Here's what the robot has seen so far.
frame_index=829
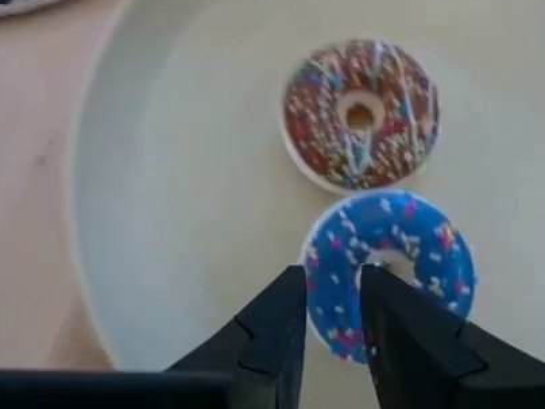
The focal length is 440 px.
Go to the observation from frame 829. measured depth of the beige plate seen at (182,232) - 16 cm
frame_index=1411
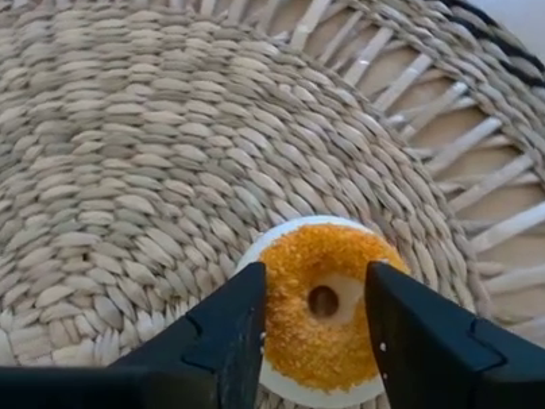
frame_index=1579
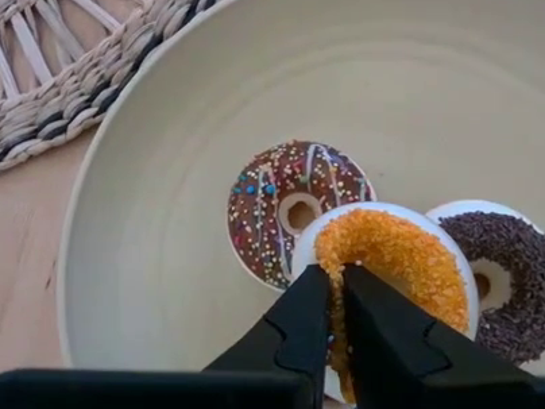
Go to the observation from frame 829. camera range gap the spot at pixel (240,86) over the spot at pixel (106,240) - 2 cm
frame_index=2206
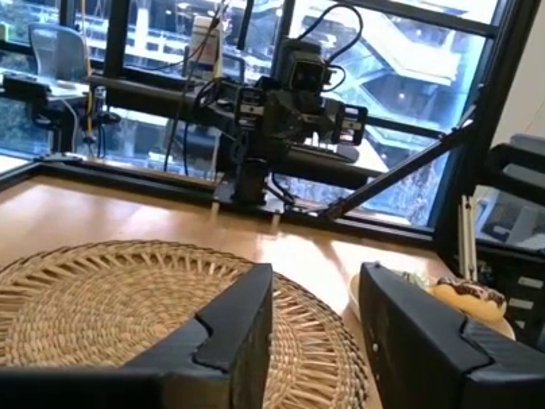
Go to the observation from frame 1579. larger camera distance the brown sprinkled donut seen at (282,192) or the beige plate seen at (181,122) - the beige plate
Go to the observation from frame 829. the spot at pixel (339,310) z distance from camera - 12 cm
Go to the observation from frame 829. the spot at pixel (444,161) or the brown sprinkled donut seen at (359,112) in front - the brown sprinkled donut seen at (359,112)
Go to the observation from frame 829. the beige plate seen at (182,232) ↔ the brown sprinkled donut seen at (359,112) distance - 8 cm
